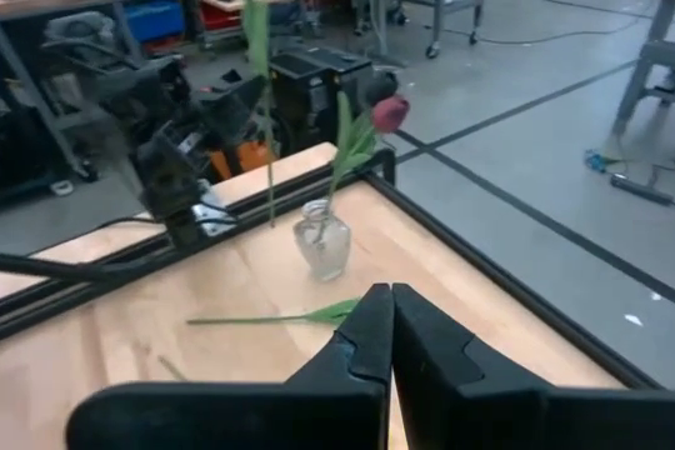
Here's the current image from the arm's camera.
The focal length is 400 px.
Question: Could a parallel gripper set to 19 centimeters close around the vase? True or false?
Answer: true

